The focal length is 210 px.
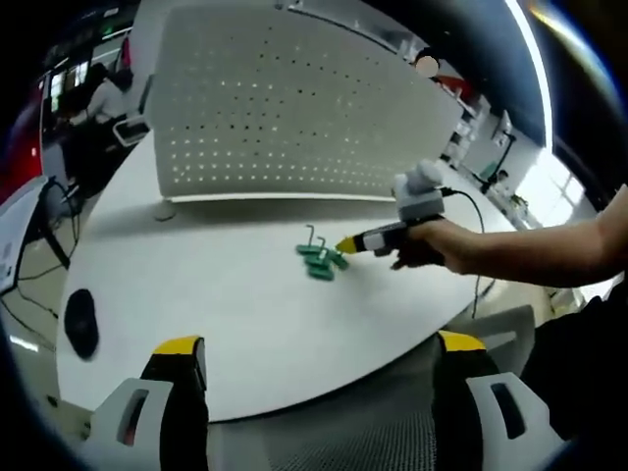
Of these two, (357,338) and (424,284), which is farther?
(424,284)

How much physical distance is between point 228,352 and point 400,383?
0.790 feet

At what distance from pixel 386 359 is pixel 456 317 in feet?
0.697

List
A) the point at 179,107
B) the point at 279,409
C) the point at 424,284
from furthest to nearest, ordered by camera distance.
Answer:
the point at 424,284, the point at 179,107, the point at 279,409

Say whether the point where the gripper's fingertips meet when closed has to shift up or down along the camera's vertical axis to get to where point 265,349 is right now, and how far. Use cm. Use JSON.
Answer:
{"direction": "down", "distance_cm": 8.4}

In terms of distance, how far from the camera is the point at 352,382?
8.84 inches

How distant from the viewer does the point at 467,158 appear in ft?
12.235

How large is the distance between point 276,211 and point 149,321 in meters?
0.308

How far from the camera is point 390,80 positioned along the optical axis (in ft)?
1.025

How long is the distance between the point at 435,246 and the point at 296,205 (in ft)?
0.982

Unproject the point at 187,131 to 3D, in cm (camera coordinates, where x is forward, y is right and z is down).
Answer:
(26.4, -21.5, -18.0)

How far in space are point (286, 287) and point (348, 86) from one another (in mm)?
367

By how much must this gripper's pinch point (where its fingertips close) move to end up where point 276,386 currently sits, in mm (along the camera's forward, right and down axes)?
(72, -45, 119)

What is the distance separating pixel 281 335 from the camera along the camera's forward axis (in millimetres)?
246

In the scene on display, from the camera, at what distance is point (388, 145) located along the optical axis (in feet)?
1.455

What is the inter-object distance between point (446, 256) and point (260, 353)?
0.265 metres

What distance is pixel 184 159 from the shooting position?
0.297m

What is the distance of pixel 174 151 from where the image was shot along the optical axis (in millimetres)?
277

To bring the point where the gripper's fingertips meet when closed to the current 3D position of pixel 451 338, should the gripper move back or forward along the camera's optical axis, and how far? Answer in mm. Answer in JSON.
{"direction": "back", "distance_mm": 40}

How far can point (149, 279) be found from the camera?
0.230 m

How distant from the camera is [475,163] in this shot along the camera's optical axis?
11.826 ft

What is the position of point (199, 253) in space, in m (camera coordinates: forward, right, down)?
(0.292, -0.185, 0.021)

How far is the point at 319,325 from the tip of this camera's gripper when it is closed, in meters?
0.161

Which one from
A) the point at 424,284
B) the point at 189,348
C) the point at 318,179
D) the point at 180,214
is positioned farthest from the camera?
the point at 318,179

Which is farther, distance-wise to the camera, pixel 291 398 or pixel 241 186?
pixel 241 186

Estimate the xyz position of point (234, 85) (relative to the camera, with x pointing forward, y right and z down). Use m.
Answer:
(0.241, -0.130, -0.241)

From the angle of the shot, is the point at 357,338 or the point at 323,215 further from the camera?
the point at 323,215
